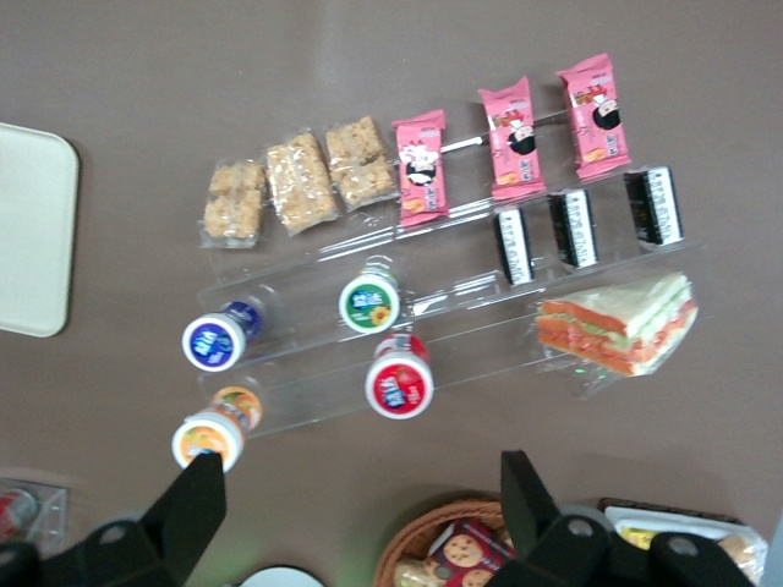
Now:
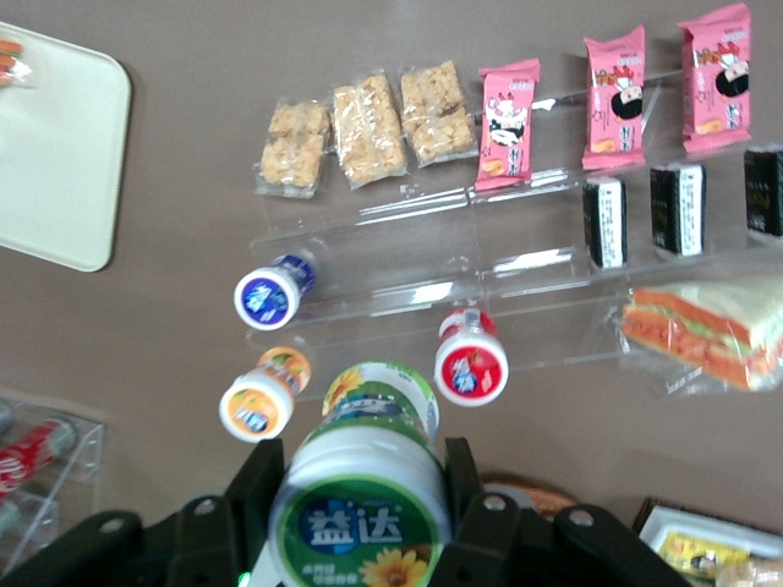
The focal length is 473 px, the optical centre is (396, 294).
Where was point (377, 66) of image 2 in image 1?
[304, 126]
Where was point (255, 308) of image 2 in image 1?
[203, 352]
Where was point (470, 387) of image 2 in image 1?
[399, 401]
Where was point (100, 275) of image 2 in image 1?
[56, 340]
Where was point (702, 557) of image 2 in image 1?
hidden
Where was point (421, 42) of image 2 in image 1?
[341, 101]
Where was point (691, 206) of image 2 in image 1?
[580, 224]
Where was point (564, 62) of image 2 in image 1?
[470, 110]
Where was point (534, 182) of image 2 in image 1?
[451, 215]
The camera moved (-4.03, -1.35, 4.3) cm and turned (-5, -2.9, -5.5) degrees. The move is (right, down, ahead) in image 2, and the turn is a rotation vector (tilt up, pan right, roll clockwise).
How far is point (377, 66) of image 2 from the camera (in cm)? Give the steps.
In image 1: (304, 126)
Lens distortion: small
With the camera's turn undone = (304, 126) rotated by (5, 2.9, 5.5) degrees = (345, 72)
Shift in x = 345 - 377 = -32 px
Pixels from centre = 345 - 396 = -51 px
Depth = (focal length * move right - pixels from centre * move ahead) / shift = (473 * (-4.03) - (-51) * 4.3) / (-32) = (-1906.19 - (-219.3)) / (-32) = -1686.89 / (-32) = 52.7 cm
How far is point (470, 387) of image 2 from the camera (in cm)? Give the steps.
In image 1: (399, 401)
Lens distortion: small
With the camera's turn undone = (399, 401) rotated by (5, 2.9, 5.5) degrees = (415, 359)
Shift in x = 415 - 470 = -55 px
Pixels from centre = 415 - 396 = 19 px
Depth = (focal length * move right - pixels from centre * move ahead) / shift = (473 * (-4.03) - 19 * 4.3) / (-55) = (-1906.19 - 81.7) / (-55) = -1987.89 / (-55) = 36.1 cm
